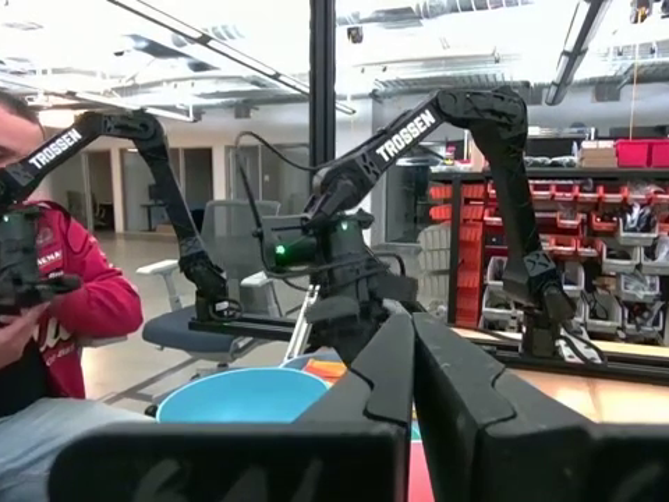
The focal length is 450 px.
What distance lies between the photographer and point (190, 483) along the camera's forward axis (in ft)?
0.119

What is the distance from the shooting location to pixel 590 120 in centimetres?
423.4

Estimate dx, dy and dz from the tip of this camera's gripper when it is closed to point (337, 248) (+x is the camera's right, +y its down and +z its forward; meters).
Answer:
(-0.012, -0.022, 0.454)

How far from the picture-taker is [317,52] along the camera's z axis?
736 mm

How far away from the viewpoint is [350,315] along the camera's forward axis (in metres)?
0.509

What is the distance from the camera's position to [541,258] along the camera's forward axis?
2.088 ft

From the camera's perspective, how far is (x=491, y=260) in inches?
94.21

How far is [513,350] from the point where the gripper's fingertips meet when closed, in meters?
0.672

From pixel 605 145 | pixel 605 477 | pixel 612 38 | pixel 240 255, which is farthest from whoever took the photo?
pixel 612 38

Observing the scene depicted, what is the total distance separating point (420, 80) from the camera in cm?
452.9

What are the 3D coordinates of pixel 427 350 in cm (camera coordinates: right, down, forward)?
(1.7, 1.9, 8.3)

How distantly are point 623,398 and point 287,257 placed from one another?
1.555 ft

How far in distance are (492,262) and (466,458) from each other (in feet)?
7.923

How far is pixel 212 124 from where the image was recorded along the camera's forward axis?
16.127 feet

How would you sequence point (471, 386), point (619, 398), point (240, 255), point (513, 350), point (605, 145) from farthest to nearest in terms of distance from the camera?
point (240, 255), point (605, 145), point (513, 350), point (619, 398), point (471, 386)

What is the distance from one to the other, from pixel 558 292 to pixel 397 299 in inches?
10.33

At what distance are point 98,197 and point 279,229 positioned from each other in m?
4.786

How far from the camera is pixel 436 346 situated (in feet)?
0.273

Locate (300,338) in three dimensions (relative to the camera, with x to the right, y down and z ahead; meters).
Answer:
(-0.053, 0.140, 0.724)

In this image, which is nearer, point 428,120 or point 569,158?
point 428,120

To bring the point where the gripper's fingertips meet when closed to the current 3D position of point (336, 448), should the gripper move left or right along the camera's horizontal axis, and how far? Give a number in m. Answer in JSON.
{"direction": "left", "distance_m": 0.018}

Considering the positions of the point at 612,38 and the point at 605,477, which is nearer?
the point at 605,477

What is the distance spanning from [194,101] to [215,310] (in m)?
4.509

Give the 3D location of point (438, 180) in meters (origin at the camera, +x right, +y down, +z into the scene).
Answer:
(0.643, -0.433, 2.732)

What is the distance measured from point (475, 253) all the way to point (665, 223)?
91.9 centimetres

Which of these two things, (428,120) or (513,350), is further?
(513,350)

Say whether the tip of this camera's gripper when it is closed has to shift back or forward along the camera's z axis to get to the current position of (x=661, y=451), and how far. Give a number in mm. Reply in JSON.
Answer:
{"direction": "back", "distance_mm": 76}
